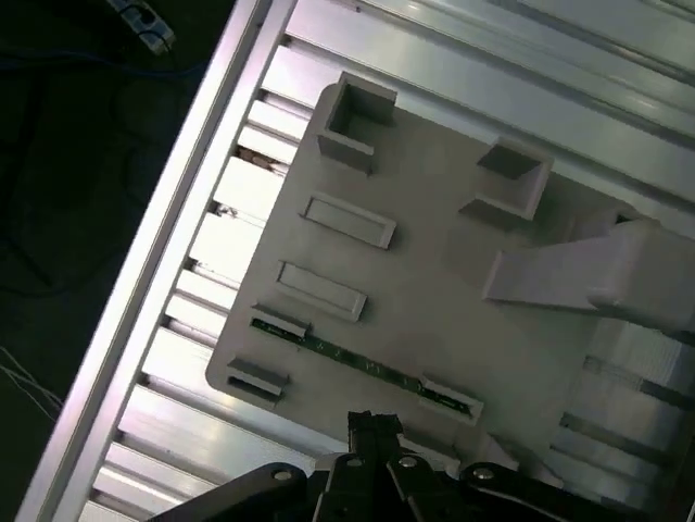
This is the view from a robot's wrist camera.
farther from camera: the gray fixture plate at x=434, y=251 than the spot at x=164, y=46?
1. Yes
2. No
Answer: 2. No
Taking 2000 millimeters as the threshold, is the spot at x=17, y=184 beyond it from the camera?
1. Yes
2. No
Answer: 2. No
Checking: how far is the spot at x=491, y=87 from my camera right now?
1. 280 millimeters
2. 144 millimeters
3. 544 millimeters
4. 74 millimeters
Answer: 1. 280 millimeters
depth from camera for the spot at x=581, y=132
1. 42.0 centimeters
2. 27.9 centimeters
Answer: 2. 27.9 centimeters
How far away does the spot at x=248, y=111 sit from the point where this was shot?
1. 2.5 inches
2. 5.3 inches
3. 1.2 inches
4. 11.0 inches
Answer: 4. 11.0 inches
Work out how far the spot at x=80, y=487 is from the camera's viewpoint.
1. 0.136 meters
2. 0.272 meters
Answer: 2. 0.272 meters
